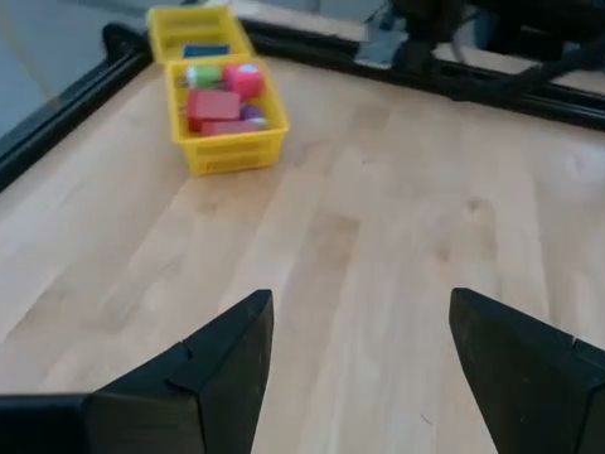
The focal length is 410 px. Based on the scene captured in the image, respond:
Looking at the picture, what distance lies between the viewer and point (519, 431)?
0.073 meters

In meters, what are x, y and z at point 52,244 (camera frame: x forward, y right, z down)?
(0.377, -0.225, 0.015)

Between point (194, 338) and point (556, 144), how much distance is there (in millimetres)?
588

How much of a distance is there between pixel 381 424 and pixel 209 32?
1.866 ft

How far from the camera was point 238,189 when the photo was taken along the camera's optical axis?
0.436 m

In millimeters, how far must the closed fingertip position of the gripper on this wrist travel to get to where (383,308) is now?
254

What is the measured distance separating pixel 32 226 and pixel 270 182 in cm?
22.9

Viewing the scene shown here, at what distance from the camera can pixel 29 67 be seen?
6.875 feet

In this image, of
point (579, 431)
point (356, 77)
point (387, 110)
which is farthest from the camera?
point (356, 77)

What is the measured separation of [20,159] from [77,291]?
178 mm

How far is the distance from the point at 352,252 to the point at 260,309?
0.304m

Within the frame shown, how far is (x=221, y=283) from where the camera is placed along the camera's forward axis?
0.360 metres

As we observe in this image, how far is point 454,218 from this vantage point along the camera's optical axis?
0.427m

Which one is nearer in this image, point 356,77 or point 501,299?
point 501,299

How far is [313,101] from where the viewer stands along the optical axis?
55.3 cm

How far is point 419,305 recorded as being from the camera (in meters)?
0.356

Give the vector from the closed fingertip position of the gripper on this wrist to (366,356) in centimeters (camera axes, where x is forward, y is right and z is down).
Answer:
(21.4, 3.6, 8.3)

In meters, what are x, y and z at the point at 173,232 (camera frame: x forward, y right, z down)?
(0.393, -0.122, 0.005)

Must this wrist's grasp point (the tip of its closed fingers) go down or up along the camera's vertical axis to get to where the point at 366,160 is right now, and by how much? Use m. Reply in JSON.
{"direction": "up", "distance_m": 0.098}

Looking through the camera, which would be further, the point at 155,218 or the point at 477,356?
the point at 155,218

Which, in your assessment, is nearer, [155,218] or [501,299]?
[501,299]

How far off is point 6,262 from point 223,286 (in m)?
0.187

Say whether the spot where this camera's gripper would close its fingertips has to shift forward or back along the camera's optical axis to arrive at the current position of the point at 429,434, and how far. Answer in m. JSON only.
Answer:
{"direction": "forward", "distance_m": 0.177}

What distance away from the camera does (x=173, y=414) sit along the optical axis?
5.3 cm

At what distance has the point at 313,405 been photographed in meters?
0.296

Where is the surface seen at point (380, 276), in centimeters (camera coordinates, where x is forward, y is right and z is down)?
(37.3, 7.2, 4.6)

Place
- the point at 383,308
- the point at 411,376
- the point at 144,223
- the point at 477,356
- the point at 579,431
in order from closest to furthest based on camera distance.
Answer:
the point at 579,431
the point at 477,356
the point at 411,376
the point at 383,308
the point at 144,223
